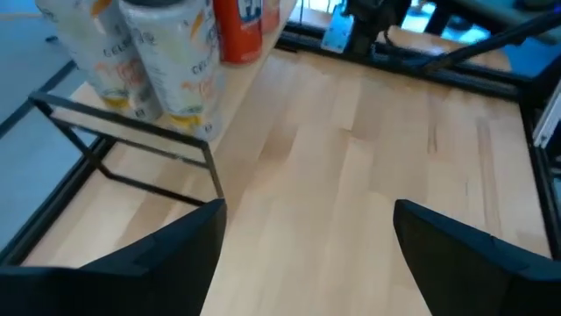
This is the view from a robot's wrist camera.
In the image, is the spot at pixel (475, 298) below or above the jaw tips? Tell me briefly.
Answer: The spot at pixel (475, 298) appears below the jaw tips in the image.
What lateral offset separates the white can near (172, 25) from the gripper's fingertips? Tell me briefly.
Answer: Probably 87 millimeters left.
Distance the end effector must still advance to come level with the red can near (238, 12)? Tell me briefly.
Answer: Something like 252 millimeters.
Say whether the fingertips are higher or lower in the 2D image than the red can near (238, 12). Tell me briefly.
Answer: The fingertips are lower in the 2D image.
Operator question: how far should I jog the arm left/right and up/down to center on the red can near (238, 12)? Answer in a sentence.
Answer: The offset is 60 millimeters left and 103 millimeters up.
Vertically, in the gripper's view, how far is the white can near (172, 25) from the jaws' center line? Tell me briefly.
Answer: 76 millimeters up in the tool frame.
